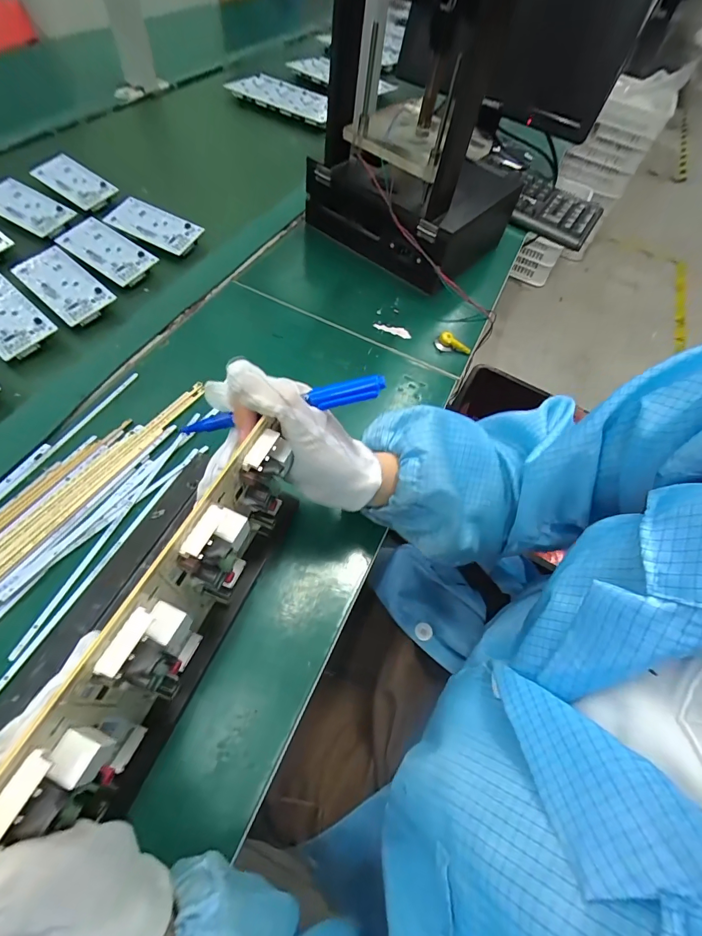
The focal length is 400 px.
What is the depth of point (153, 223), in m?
0.470
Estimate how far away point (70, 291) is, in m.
0.409
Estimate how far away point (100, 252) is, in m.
0.441
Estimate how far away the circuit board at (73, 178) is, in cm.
49.4
